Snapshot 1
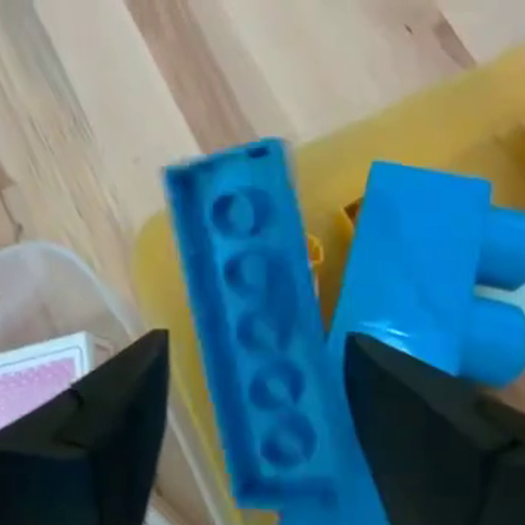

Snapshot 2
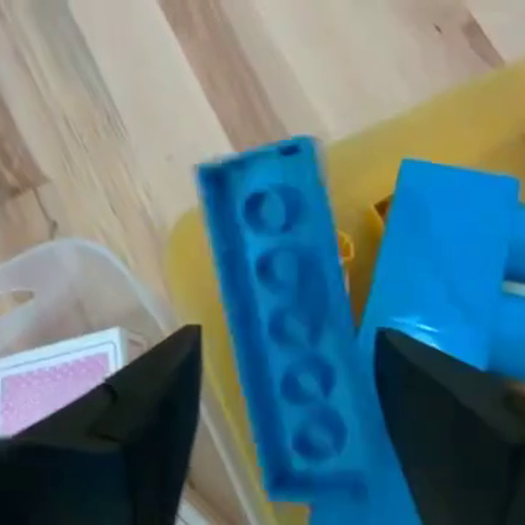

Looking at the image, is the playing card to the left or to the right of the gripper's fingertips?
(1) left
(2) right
1
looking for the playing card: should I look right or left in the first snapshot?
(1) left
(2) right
1
